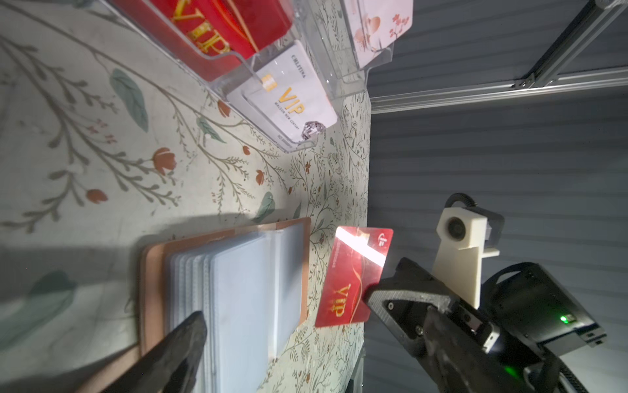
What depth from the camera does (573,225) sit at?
56.7 centimetres

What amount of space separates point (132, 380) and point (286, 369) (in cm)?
20.9

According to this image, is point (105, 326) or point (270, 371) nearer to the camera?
point (105, 326)

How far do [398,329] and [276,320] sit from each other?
4.45 inches

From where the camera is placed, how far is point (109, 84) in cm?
8.7

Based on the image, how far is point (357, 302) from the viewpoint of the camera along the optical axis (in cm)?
19.0

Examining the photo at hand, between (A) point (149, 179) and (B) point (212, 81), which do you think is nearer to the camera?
(A) point (149, 179)

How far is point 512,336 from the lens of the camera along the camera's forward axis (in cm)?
23.1

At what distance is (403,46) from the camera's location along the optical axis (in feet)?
1.778

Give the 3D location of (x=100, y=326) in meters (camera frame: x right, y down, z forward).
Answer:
(-0.085, 0.048, 0.087)

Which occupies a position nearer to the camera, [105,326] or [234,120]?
[105,326]

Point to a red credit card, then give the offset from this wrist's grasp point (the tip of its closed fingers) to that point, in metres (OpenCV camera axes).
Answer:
(353, 275), offset (0.033, 0.009, 0.087)

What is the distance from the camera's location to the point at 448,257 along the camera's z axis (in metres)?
0.229

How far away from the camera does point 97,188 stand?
8.5cm

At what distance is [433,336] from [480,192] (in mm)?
718

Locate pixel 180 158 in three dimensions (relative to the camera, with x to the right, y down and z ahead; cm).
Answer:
(-7.1, -1.9, 11.6)

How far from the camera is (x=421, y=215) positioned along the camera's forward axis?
0.699 metres

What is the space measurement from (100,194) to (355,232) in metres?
0.146
